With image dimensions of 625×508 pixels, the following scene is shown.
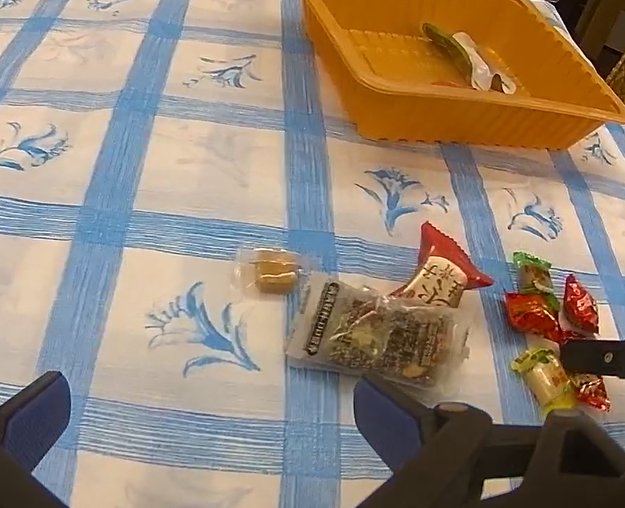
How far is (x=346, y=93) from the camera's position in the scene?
0.365 meters

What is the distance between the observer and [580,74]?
42.4cm

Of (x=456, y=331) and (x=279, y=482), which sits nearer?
(x=279, y=482)

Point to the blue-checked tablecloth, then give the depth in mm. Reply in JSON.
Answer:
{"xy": [85, 200], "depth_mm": 281}

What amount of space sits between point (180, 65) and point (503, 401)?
32.6 centimetres

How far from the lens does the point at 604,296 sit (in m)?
0.338

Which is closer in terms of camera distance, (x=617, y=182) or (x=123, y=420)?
(x=123, y=420)

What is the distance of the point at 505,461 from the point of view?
91mm

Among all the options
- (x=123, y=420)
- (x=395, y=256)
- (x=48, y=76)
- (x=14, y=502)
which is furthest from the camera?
(x=48, y=76)

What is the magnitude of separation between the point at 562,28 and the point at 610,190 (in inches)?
14.14

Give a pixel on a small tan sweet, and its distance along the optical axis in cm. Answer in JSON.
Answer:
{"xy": [273, 272], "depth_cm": 27.3}

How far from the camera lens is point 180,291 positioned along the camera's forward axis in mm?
262

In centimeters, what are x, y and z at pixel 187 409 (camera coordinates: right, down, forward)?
(-5.5, 7.1, 22.6)

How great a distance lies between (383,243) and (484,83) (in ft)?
0.685

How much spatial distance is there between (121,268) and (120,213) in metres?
0.039

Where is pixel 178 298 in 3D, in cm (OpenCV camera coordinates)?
(-6.7, 2.3, 25.9)

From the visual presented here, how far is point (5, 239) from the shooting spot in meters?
0.253

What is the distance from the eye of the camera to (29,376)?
214mm

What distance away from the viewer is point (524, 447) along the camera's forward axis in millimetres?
90
